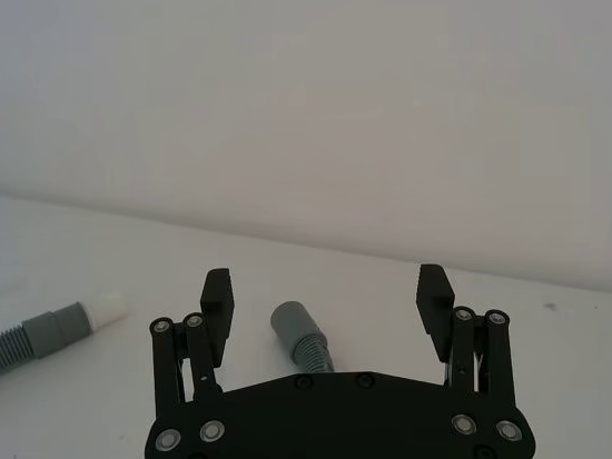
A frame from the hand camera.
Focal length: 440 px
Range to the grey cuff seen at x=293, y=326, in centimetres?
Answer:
29.0 centimetres.
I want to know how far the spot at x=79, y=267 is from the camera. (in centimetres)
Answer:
38.8 centimetres.
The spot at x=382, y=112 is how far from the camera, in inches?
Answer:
14.4 inches.
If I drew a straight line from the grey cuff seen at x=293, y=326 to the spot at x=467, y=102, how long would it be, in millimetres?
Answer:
221 millimetres.
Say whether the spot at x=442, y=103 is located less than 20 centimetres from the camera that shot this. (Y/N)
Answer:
N.
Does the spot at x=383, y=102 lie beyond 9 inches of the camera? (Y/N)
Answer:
Y.
